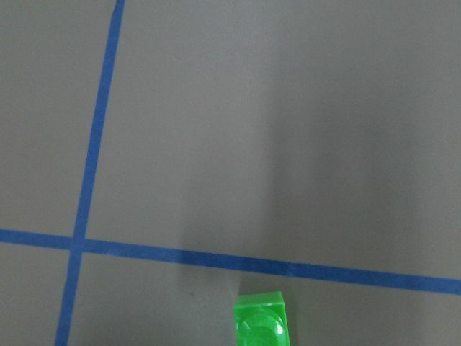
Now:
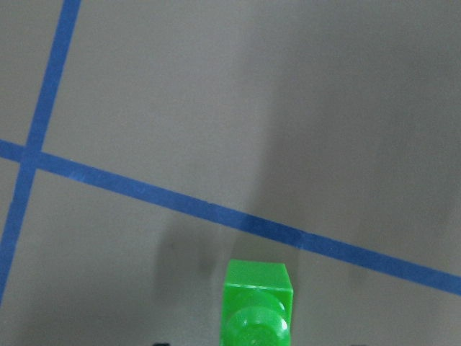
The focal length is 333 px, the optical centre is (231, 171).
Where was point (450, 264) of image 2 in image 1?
[406, 267]
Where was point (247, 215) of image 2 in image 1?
[244, 258]
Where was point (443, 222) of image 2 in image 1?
[391, 235]
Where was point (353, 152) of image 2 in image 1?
[311, 196]
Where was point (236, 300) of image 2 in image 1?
[244, 318]
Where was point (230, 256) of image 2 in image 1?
[238, 293]
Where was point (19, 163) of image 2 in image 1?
[69, 251]
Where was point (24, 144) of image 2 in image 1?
[71, 235]
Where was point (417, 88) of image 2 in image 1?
[345, 143]
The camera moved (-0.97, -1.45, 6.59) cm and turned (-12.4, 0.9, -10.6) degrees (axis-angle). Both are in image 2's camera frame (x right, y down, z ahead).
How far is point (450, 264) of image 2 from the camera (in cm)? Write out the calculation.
Match in image 1: (406, 267)
Lens distortion: small
With the camera's turn undone = (406, 267) rotated by (12.4, -0.9, 10.6) degrees = (378, 220)
Parallax in x = 378 - 450 = -72 px
Pixels from centre = 378 - 231 = 147 px
Depth = (focal length * move right - pixels from centre * move ahead) / parallax = (333 * (-0.97) - 147 * 6.59) / (-72) = (-323.01 - 968.73) / (-72) = -1291.74 / (-72) = 17.9 cm
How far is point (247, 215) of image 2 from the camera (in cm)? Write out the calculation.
Match in image 1: (244, 258)
Lens distortion: small
With the camera's turn undone = (244, 258) rotated by (12.4, -0.9, 10.6) degrees = (229, 185)
Parallax in y = 185 - 215 = -30 px
Pixels from centre = 185 - 171 = 14 px
Depth = (focal length * move down - pixels from centre * move ahead) / parallax = (333 * (-1.45) - 14 * 6.59) / (-30) = (-482.85 - 92.26) / (-30) = -575.11 / (-30) = 19.2 cm
